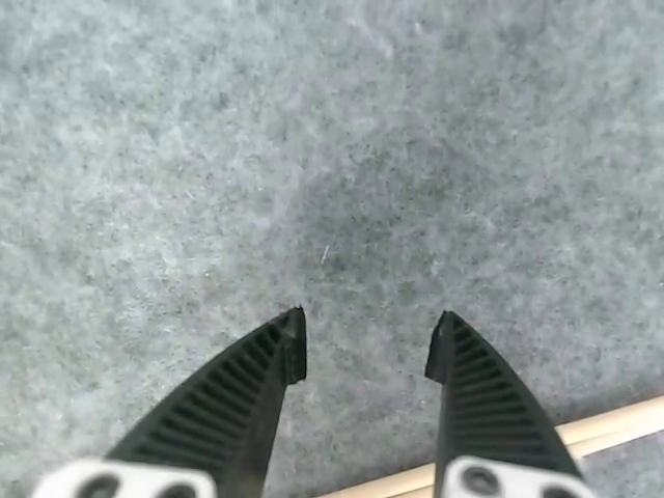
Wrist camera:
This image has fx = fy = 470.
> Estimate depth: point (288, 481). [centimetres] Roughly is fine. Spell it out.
fifteen centimetres
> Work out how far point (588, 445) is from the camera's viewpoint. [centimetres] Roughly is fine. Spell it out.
fourteen centimetres
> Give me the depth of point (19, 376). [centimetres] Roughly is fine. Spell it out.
fifteen centimetres
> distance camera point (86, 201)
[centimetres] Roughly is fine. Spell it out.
fifteen centimetres
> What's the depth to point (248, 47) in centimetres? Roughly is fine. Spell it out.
fourteen centimetres
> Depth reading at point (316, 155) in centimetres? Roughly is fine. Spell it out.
fourteen centimetres
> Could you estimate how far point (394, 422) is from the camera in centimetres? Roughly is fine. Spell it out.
fifteen centimetres
